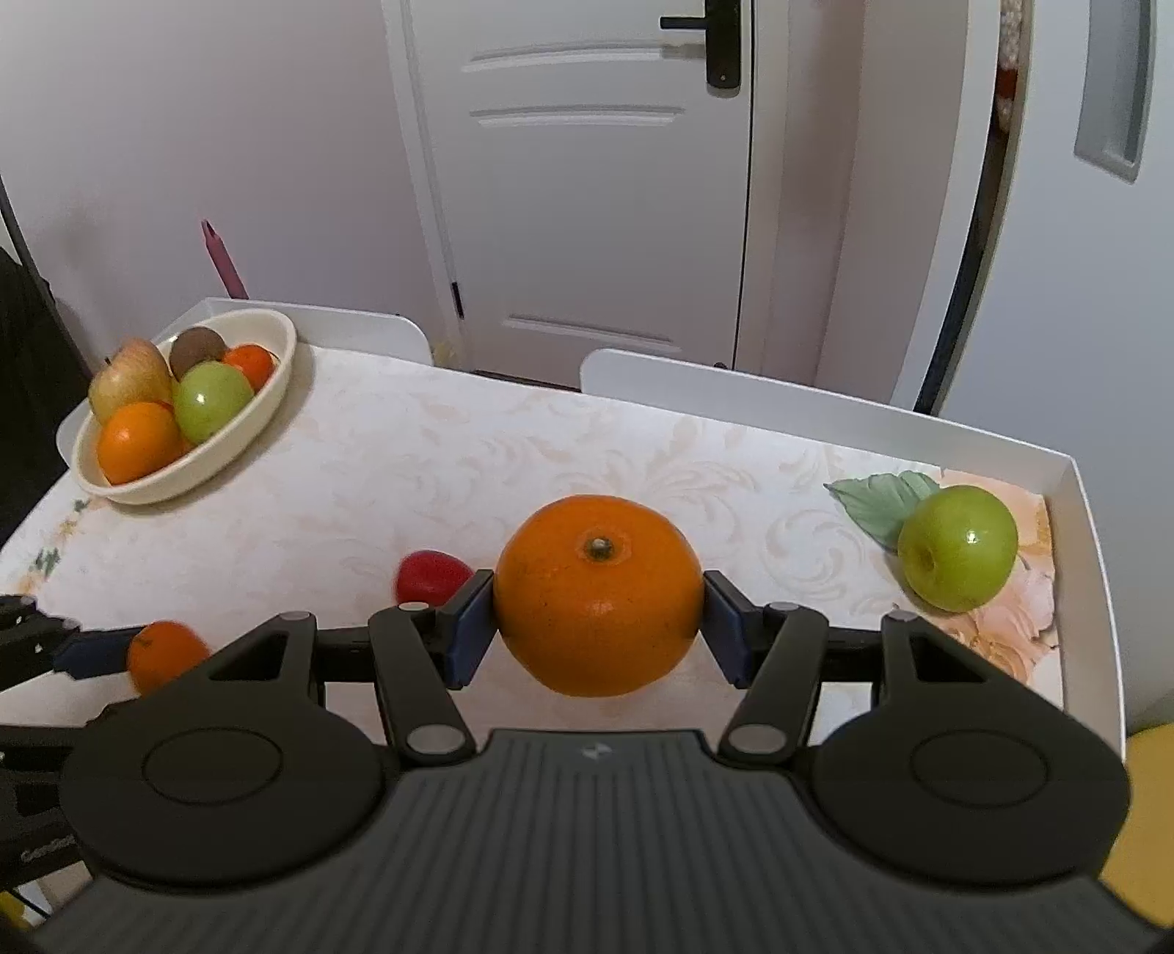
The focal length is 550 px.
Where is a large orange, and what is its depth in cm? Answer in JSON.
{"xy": [596, 584], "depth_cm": 11.6}
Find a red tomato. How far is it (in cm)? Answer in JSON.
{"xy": [250, 359], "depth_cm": 31.9}
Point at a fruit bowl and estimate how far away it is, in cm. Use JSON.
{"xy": [263, 326], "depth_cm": 36.7}
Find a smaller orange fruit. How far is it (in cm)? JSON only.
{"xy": [140, 439], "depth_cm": 23.8}
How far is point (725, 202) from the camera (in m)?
1.017
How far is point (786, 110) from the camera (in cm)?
83.2
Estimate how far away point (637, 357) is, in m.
0.278
